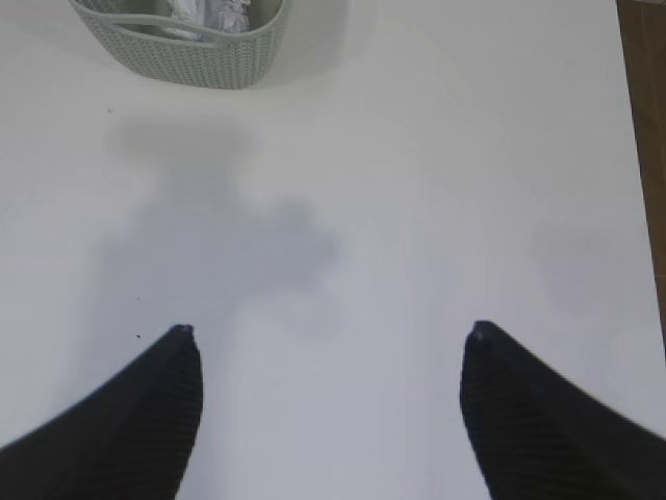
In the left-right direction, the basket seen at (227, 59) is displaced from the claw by 0.068 m left.
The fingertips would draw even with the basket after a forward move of 0.288 m.
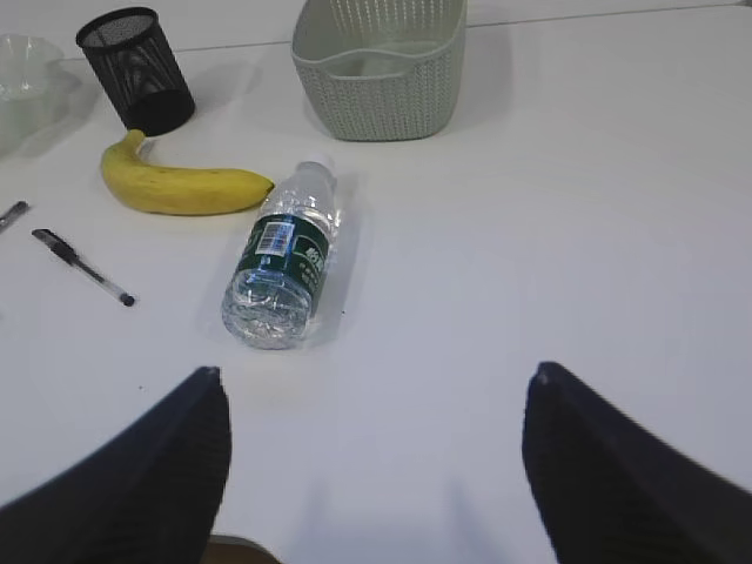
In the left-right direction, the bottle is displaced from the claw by 0.063 m left.
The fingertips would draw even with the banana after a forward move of 0.397 m.
